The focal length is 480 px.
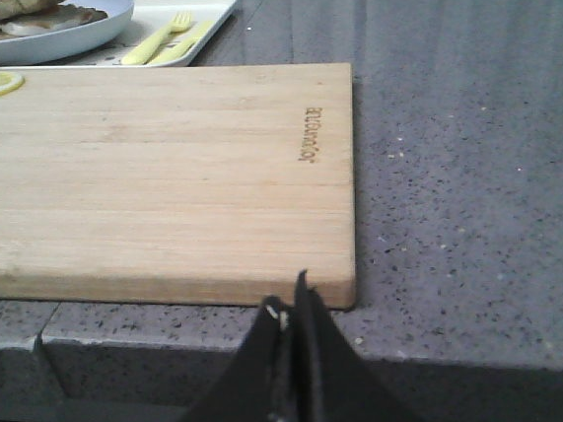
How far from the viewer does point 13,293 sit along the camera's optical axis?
20.4 cm

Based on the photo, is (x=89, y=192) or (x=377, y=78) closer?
(x=89, y=192)

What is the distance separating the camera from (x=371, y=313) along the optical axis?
0.615ft

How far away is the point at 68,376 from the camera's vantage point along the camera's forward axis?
0.20 metres

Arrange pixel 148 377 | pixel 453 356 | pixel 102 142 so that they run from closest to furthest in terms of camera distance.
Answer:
pixel 453 356, pixel 148 377, pixel 102 142

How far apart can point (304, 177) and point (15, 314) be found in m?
0.14

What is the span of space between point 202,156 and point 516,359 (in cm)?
17.6

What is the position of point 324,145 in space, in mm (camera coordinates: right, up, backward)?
(24, 36, -266)

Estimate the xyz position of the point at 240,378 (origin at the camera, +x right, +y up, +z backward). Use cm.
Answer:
(-0.7, -2.7, -7.9)

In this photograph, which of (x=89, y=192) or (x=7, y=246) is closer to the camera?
(x=7, y=246)

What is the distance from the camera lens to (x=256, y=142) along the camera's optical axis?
274mm

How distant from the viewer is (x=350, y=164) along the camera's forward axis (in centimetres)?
24.8

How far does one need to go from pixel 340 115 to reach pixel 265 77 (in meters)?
0.09

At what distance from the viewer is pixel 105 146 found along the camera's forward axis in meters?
0.28

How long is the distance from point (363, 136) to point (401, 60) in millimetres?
149

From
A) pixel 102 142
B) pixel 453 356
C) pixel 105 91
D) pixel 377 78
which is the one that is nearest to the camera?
pixel 453 356

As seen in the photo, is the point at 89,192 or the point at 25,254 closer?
the point at 25,254

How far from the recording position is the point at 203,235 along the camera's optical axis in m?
0.21

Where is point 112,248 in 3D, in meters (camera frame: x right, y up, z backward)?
(-0.071, -0.016, -0.205)

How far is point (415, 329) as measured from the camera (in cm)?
18.0

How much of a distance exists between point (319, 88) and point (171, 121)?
0.10 meters

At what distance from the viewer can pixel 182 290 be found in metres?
0.19

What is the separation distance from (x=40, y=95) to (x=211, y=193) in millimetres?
203
